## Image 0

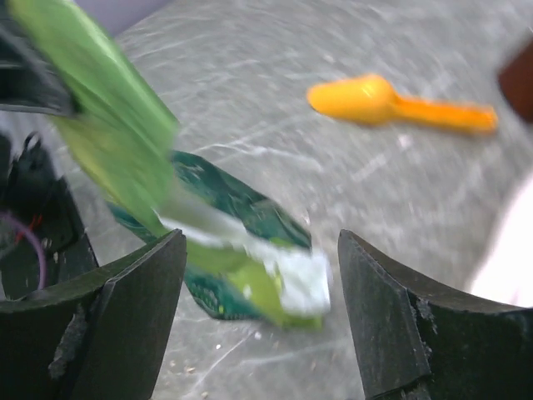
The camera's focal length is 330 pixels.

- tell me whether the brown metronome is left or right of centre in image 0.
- right
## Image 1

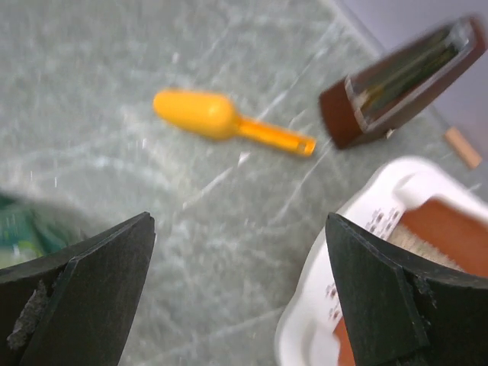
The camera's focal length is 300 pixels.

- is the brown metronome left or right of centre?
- right
